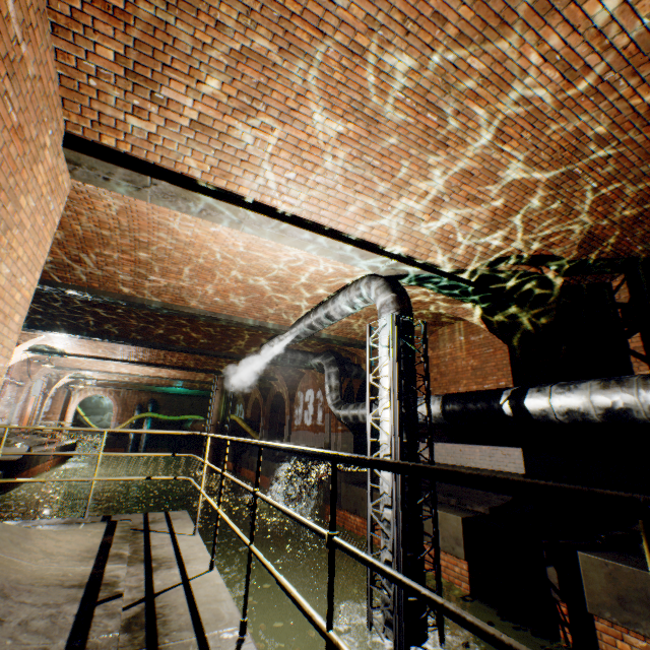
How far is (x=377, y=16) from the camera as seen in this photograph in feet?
9.02

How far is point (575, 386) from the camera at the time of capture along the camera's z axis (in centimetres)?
459

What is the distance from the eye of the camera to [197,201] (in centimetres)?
438

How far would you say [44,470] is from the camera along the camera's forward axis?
17.1m

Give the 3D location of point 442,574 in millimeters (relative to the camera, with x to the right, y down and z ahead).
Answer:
(2284, 4855, 6328)

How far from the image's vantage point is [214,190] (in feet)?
14.3

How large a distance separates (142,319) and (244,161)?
8.81 m

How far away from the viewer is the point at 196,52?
9.96 feet

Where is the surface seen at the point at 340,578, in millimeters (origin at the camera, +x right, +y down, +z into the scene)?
(440, 7090, 9094)

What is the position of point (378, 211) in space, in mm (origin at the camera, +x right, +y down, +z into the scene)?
(798, -1695, 4863)

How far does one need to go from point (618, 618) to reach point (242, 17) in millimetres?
7712

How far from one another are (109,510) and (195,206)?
31.0 m

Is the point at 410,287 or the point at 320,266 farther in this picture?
the point at 410,287

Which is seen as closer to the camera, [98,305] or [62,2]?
[62,2]

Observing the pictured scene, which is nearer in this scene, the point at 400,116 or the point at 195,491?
the point at 400,116

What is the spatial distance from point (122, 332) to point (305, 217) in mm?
10057

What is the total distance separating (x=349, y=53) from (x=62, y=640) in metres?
4.95

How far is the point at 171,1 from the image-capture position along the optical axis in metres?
2.70

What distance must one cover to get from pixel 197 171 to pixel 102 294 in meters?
5.38

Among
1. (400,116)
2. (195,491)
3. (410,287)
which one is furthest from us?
(195,491)

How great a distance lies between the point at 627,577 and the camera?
13.2ft

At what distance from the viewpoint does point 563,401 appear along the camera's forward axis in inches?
182

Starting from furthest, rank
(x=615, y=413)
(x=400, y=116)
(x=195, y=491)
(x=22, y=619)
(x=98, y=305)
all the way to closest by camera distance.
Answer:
(x=195, y=491)
(x=98, y=305)
(x=615, y=413)
(x=400, y=116)
(x=22, y=619)
